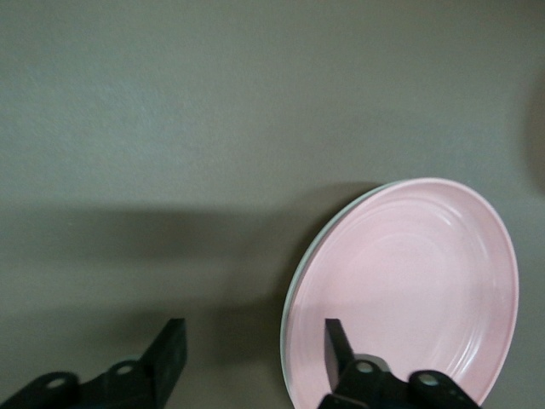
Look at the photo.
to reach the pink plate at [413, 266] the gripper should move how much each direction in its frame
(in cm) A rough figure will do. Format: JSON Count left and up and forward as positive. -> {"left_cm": -11, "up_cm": 1, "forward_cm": 8}
